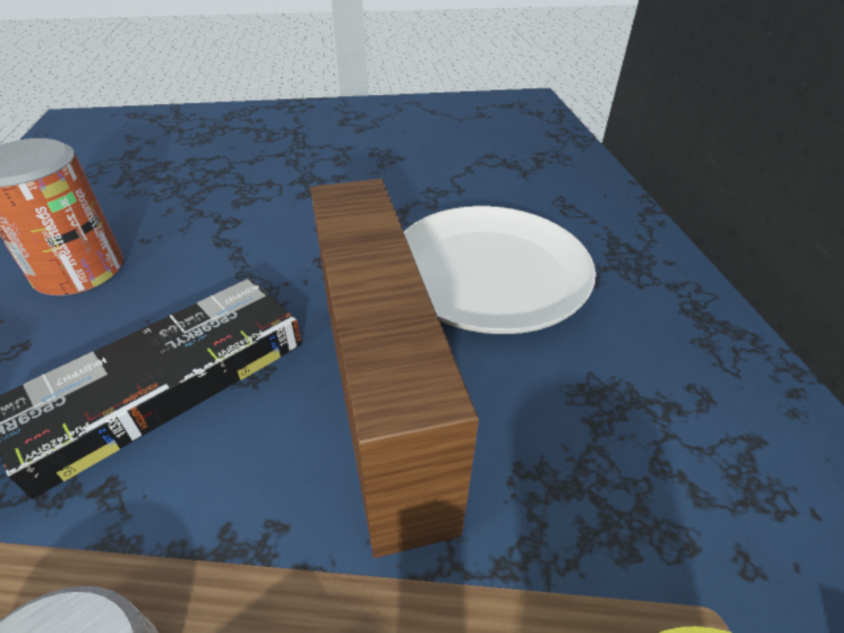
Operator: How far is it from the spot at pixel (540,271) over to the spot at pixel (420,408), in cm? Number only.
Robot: 28
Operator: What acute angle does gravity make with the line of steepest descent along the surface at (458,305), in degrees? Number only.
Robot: 90
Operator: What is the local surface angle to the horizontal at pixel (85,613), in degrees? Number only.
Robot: 0
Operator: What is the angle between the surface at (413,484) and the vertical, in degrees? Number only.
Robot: 0
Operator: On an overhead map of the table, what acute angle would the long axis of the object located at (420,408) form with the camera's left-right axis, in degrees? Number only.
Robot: 76
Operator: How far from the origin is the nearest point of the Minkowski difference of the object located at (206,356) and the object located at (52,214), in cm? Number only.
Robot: 11
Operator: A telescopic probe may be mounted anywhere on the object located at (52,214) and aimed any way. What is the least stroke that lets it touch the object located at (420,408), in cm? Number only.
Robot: 20
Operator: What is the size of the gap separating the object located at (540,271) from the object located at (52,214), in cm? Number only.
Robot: 24
